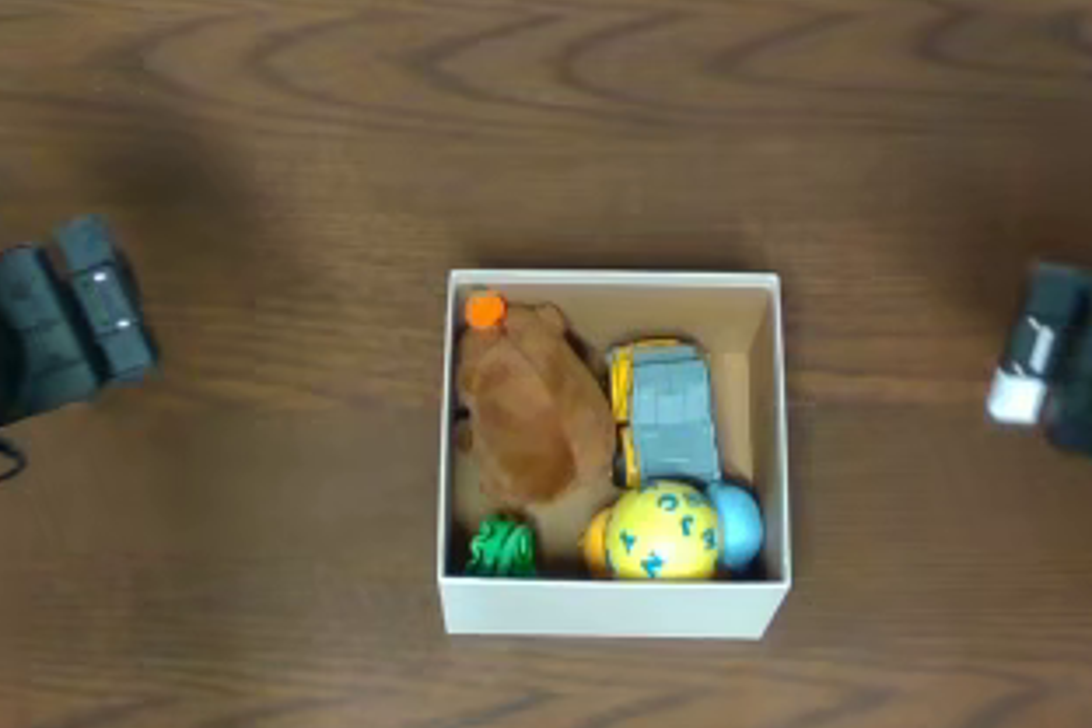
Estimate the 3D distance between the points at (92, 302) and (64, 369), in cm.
3.1
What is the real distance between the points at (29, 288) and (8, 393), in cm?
4.3
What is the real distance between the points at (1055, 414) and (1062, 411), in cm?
0.7
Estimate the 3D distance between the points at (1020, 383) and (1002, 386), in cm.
0.7
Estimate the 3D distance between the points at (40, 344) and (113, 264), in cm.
4.6
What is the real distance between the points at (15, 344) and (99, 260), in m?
0.050
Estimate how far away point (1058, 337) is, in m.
0.654
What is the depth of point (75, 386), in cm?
65.0
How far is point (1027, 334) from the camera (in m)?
0.654
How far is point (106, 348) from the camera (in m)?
0.665
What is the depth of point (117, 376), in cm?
66.9
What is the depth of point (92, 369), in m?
0.650
